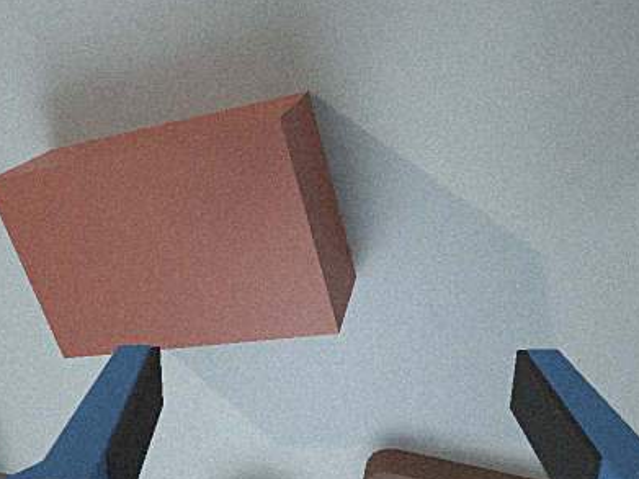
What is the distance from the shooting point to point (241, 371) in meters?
0.200

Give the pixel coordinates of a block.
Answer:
(183, 232)

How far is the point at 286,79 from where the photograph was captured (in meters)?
0.154

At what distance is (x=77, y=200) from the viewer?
149mm

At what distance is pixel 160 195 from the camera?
0.143 metres

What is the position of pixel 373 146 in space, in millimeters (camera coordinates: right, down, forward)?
(14, -25, 157)

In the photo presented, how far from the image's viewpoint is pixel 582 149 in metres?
0.147

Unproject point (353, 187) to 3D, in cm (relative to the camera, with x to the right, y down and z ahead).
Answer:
(0.9, -1.4, 16.3)

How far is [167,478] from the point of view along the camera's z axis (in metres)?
0.229

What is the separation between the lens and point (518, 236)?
0.524 ft

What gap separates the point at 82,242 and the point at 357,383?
0.093 metres

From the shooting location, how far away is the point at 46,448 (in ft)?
0.778
